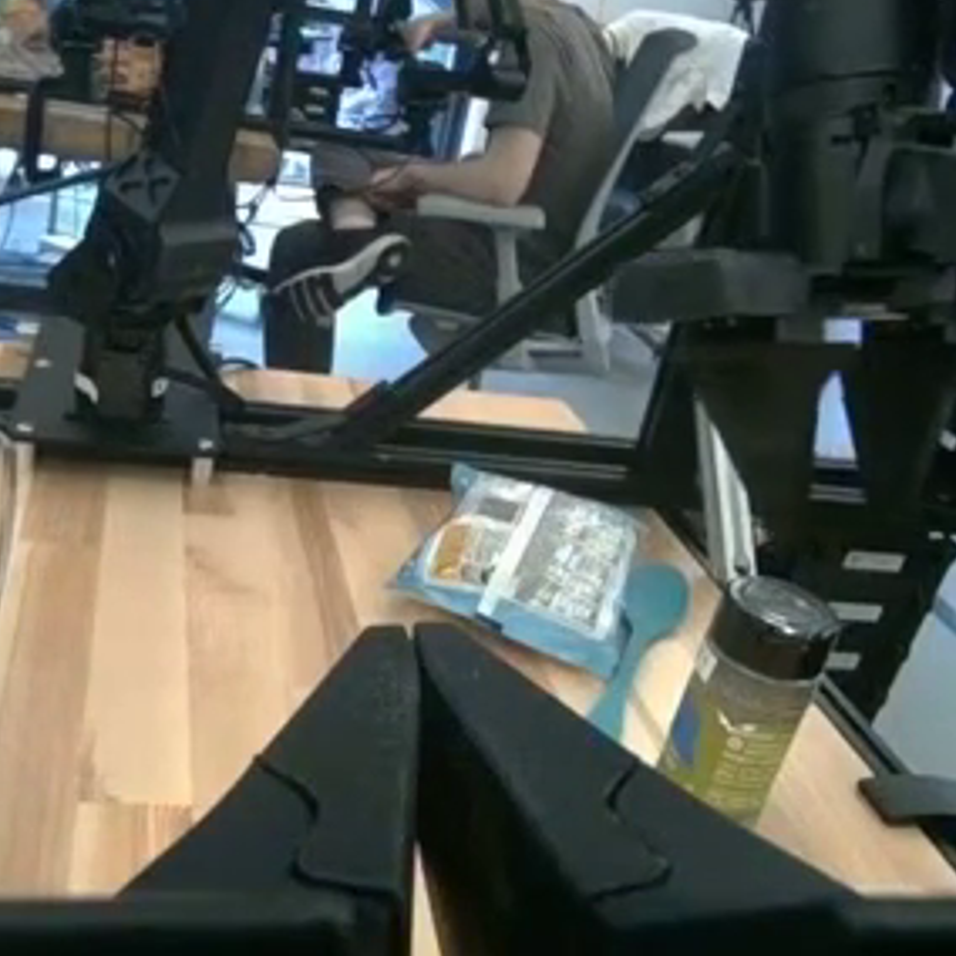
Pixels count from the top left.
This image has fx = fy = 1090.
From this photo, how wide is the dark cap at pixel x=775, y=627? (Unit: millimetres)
Roughly 44 mm.

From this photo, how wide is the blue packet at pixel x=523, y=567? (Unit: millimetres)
Roughly 99 mm.

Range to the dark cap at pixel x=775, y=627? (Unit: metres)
The depth is 0.411 m.

